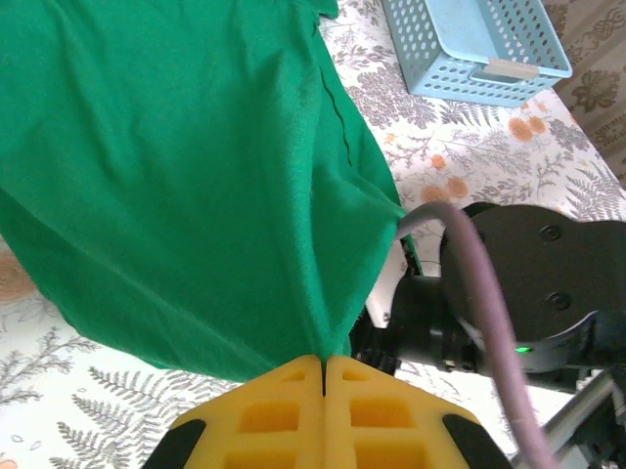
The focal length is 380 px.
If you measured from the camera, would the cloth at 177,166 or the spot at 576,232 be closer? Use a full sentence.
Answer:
For the cloth at 177,166 versus the spot at 576,232, closer to the camera is the spot at 576,232.
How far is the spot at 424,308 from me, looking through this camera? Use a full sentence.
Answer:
The estimated depth of the spot at 424,308 from the camera is 22.6 centimeters.
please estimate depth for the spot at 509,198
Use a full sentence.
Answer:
Looking through the camera, the spot at 509,198 is about 48.3 centimeters away.
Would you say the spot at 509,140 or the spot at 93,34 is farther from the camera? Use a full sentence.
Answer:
In this photo, of the spot at 509,140 and the spot at 93,34, the more distant one is the spot at 509,140.
